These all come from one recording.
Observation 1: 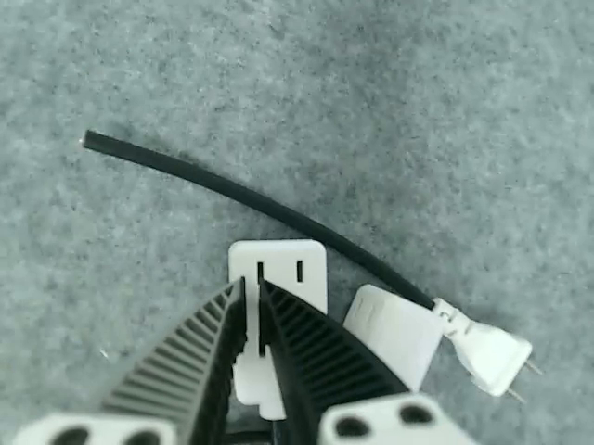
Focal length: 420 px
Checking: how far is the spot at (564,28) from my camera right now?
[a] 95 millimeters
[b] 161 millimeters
[b] 161 millimeters
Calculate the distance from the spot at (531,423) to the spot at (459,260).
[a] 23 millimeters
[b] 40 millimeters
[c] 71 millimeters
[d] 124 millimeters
[c] 71 millimeters
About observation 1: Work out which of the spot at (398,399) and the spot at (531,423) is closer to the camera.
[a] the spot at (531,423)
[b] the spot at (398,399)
[b] the spot at (398,399)
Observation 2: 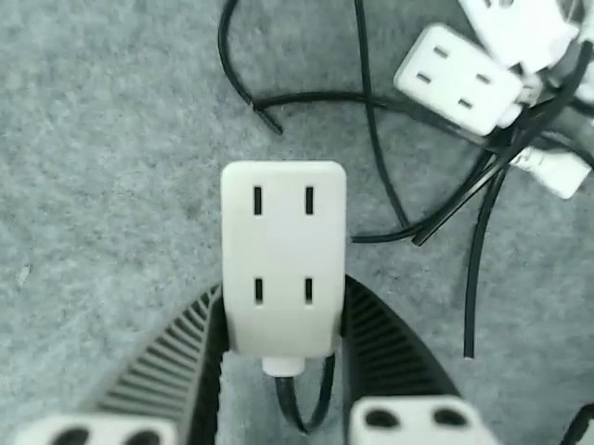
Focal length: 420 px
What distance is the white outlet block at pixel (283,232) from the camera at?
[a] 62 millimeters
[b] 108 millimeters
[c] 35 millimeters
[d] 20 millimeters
[b] 108 millimeters
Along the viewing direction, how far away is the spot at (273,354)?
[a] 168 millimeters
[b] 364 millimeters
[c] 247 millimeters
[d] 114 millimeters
[d] 114 millimeters
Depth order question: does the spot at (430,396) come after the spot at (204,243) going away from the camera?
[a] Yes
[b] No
[b] No
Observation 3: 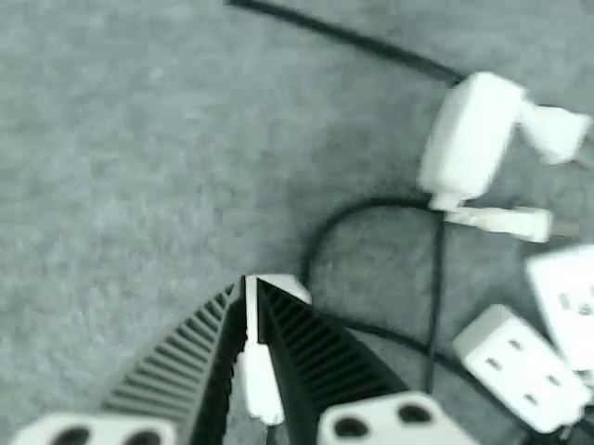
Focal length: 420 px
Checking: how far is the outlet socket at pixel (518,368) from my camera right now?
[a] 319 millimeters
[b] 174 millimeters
[b] 174 millimeters
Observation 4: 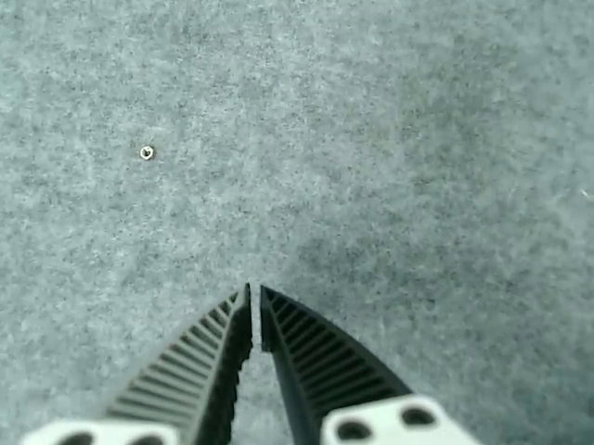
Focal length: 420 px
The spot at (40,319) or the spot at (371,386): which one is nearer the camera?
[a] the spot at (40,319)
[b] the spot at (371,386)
[b] the spot at (371,386)
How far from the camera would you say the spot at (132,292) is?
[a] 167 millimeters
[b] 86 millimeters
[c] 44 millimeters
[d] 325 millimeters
[a] 167 millimeters
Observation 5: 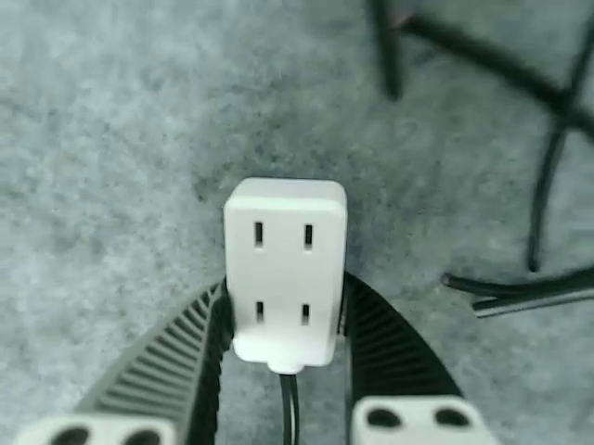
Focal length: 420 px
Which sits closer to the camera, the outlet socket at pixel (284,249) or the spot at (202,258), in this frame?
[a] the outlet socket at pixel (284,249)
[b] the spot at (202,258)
[a] the outlet socket at pixel (284,249)
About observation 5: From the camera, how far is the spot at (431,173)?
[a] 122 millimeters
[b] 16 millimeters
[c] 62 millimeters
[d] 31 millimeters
[a] 122 millimeters
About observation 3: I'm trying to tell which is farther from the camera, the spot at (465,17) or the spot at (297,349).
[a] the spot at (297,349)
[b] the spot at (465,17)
[b] the spot at (465,17)
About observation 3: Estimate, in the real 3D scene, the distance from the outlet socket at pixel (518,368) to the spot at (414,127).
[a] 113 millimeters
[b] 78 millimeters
[a] 113 millimeters
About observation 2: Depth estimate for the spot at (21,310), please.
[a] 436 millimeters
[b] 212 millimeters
[b] 212 millimeters
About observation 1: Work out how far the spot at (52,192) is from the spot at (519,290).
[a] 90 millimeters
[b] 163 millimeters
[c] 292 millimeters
[b] 163 millimeters
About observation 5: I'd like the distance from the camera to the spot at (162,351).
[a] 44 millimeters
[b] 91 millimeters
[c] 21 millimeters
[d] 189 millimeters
[b] 91 millimeters
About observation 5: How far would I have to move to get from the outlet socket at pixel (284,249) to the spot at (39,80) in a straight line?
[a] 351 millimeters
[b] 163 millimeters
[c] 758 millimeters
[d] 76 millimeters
[d] 76 millimeters
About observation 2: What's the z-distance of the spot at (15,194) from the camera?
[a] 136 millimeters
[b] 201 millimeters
[b] 201 millimeters
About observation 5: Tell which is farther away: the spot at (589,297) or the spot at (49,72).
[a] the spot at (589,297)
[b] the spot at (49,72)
[a] the spot at (589,297)
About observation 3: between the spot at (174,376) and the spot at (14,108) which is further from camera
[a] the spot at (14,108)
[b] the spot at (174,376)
[a] the spot at (14,108)
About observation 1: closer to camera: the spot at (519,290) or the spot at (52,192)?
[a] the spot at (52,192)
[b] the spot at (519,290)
[a] the spot at (52,192)
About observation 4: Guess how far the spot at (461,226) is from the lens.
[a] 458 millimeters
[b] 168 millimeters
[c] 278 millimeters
[b] 168 millimeters
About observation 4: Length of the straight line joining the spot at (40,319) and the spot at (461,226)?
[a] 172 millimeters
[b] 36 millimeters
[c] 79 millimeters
[a] 172 millimeters
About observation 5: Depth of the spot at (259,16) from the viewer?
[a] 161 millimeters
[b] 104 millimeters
[b] 104 millimeters
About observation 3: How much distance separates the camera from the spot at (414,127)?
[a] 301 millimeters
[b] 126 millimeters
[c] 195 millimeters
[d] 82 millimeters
[c] 195 millimeters
